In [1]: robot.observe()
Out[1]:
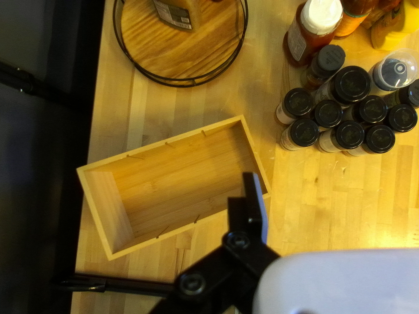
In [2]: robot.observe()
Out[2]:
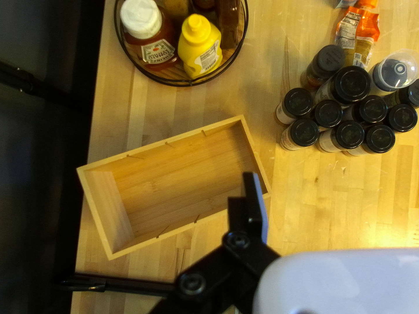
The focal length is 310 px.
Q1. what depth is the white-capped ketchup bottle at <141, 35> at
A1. 429 mm

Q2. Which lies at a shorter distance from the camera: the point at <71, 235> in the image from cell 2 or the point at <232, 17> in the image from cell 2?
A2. The point at <232, 17> in the image from cell 2

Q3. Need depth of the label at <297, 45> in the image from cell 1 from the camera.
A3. 516 mm

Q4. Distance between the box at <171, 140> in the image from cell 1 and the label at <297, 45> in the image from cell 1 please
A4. 267 mm

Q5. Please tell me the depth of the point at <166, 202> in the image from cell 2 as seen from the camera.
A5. 571 mm

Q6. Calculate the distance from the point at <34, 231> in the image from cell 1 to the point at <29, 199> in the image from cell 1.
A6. 77 mm

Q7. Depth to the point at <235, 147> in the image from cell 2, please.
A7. 571 mm

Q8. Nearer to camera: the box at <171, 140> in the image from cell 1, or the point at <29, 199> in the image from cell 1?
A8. The box at <171, 140> in the image from cell 1

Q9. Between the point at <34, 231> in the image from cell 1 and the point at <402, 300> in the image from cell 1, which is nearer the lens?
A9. The point at <402, 300> in the image from cell 1

